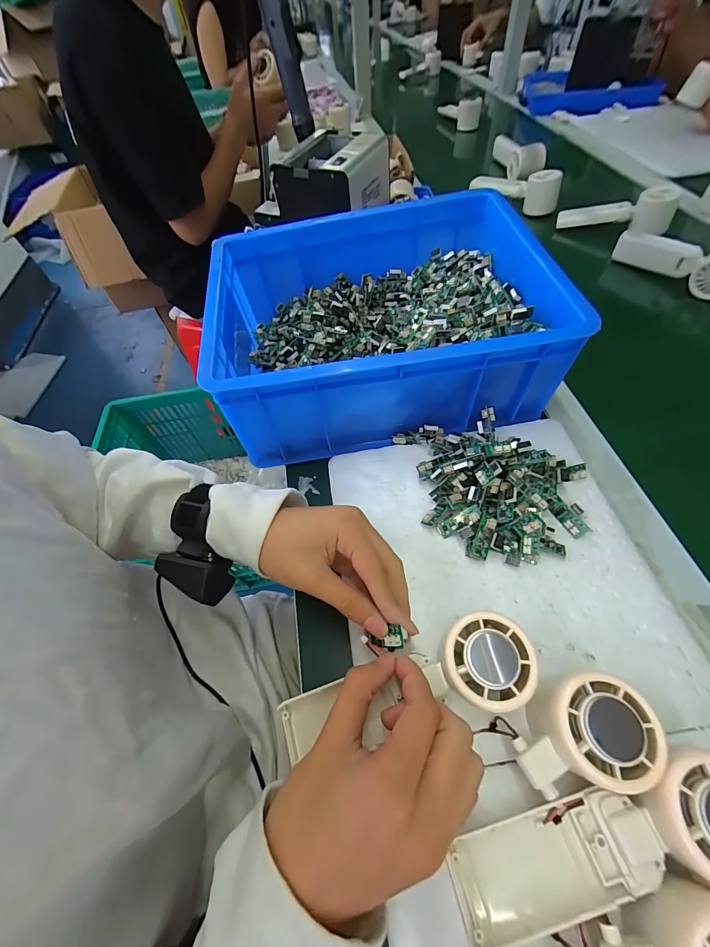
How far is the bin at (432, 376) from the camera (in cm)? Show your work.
Edges: (196, 381), (594, 308)
Real size ≈ 45.7 cm
Size in the image = sqrt((594 - 196)^2 + (381 - 308)^2) = 405 px
Focal length ≈ 360 px
Distance = focal length * real size / size in the image = 360 * 45.7 / 405 = 40.6 cm
